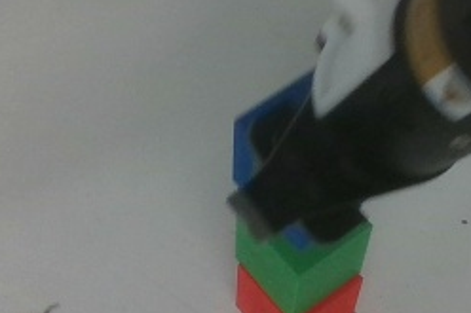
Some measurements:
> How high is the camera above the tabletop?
About 46.6 cm.
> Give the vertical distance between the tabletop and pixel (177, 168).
About 0.0 cm.
